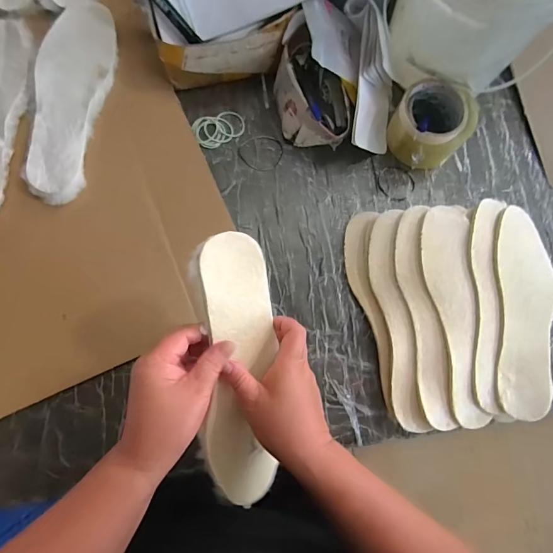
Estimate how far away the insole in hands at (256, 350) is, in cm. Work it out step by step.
Edge pixels: (237, 232), (240, 506)
Actual size ≈ 27.1 cm
Apparent size = √((240 - 237)² + (506 - 232)²) = 274 px
Focal length ≈ 370 px
Distance = focal length · actual size / apparent size = 370 · 27.1 / 274 = 36.6 cm
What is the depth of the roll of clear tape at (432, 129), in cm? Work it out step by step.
Edge pixels: (388, 123), (477, 123)
Actual size ≈ 12.3 cm
Apparent size = 477 - 388 = 89 px
Distance = focal length · actual size / apparent size = 370 · 12.3 / 89 = 51.1 cm
